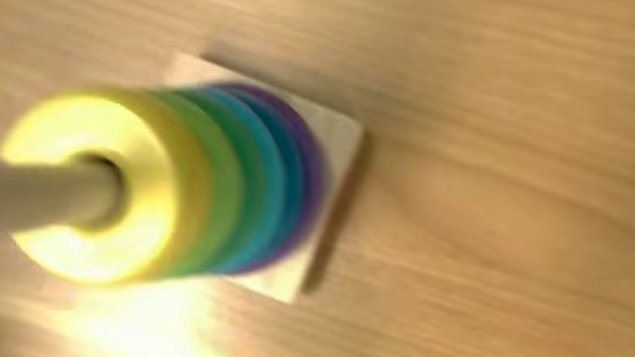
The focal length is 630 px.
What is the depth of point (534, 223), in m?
0.281
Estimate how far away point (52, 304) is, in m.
0.294
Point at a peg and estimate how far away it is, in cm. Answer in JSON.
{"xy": [23, 201], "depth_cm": 11.2}
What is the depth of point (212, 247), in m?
0.176
